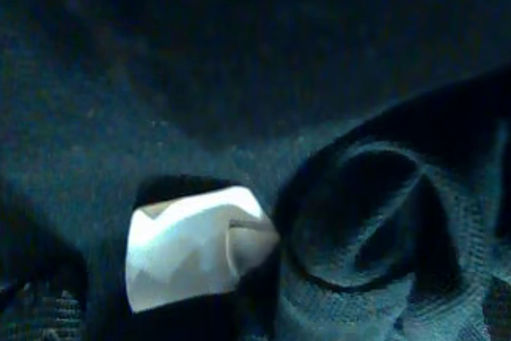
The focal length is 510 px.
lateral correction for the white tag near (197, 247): Left.
